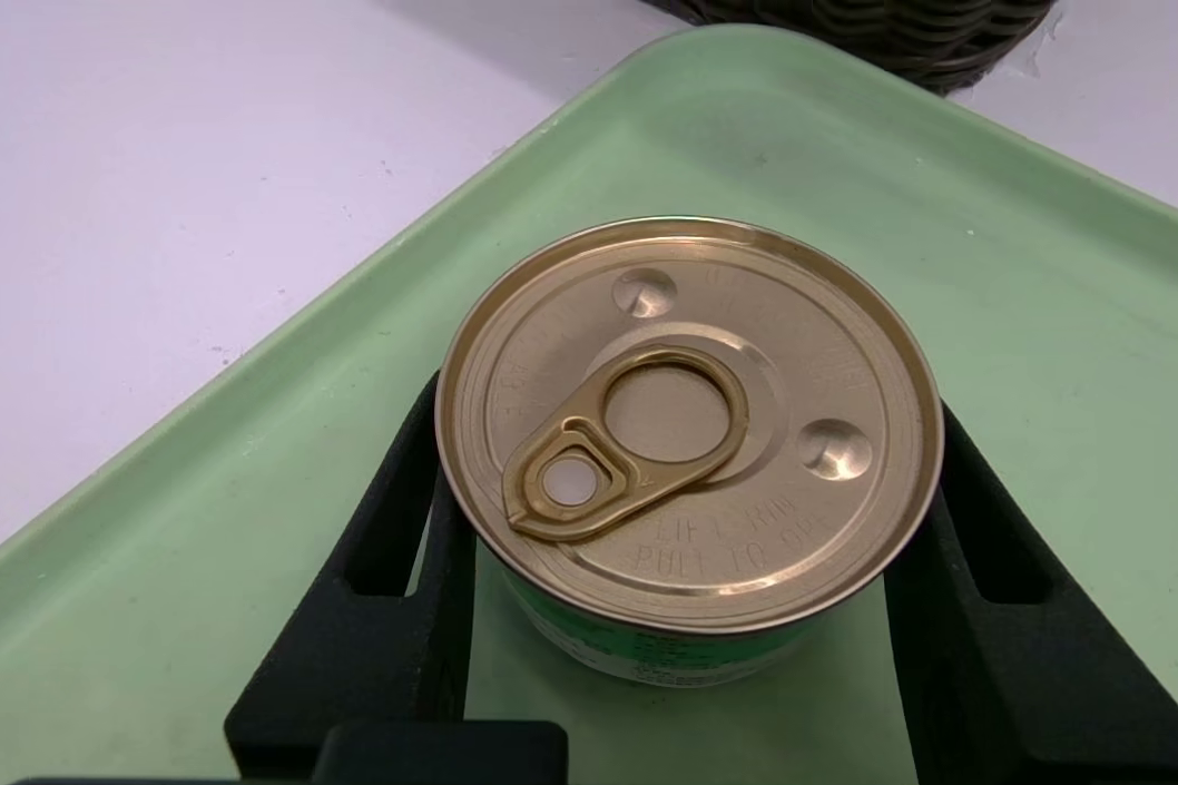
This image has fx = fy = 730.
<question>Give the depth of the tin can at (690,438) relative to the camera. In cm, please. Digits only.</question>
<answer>9.4</answer>
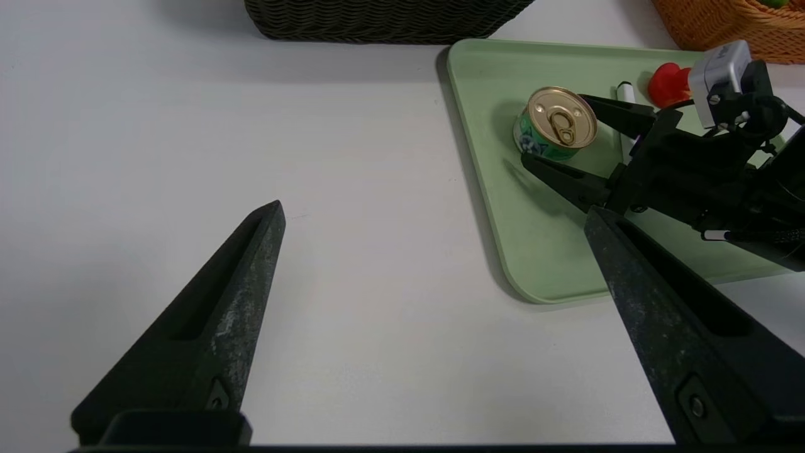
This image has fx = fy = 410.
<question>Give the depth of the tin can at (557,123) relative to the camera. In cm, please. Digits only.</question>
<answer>34.5</answer>
